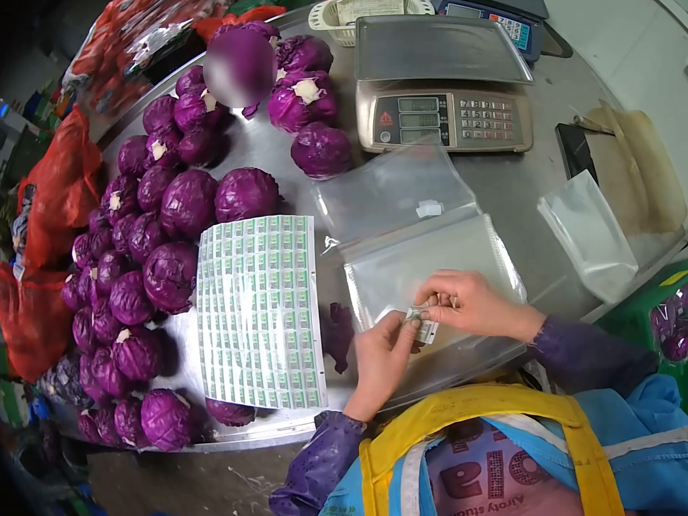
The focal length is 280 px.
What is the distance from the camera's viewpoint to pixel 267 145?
565 millimetres

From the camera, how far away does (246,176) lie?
1.419 ft

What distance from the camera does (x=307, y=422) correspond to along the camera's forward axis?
43.1 cm

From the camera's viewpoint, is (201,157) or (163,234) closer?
(163,234)

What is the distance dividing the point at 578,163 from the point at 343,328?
1021 mm

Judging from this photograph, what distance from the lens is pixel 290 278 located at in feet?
1.287

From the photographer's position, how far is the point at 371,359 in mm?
310

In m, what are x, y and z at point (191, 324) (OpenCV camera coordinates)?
(-0.323, 0.134, 0.514)

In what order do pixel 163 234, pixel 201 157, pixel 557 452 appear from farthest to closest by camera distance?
pixel 201 157, pixel 163 234, pixel 557 452

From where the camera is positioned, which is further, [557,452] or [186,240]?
[186,240]

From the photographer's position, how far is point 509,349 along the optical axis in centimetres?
39.1

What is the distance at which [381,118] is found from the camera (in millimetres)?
457

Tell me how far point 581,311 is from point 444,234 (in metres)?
0.297

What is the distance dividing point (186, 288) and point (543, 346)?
20.86 inches

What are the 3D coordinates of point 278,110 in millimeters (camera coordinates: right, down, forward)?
(-124, -259, 441)

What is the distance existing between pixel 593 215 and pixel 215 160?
0.829m

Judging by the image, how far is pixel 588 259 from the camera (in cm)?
38.1

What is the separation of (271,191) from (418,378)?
40.3 cm

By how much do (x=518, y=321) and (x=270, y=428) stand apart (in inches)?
17.66

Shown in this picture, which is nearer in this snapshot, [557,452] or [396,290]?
[557,452]

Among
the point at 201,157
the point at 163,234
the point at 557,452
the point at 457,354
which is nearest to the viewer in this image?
the point at 557,452

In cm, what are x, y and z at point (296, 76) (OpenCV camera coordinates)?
(-9.8, -32.8, 43.1)

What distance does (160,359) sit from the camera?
478 mm
